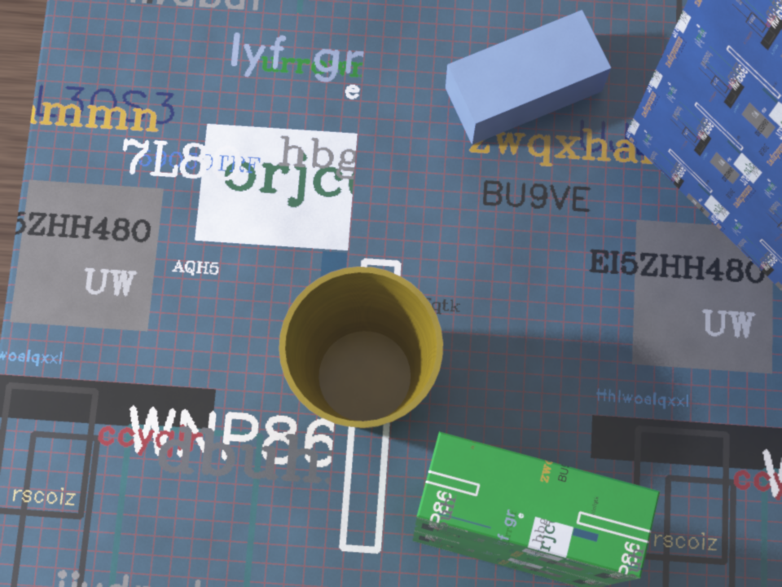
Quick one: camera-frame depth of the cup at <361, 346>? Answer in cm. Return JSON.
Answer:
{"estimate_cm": 76.3}
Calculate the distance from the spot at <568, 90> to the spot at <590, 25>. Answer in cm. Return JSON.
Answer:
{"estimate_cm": 5.9}
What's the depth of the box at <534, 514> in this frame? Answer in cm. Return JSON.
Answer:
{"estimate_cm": 58.2}
